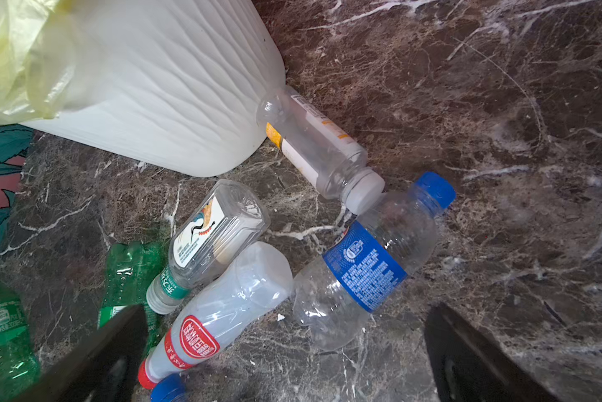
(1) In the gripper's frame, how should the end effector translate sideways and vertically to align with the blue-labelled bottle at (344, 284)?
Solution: right: 1.9 in / down: 3.4 in
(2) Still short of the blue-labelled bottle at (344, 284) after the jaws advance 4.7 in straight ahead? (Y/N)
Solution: N
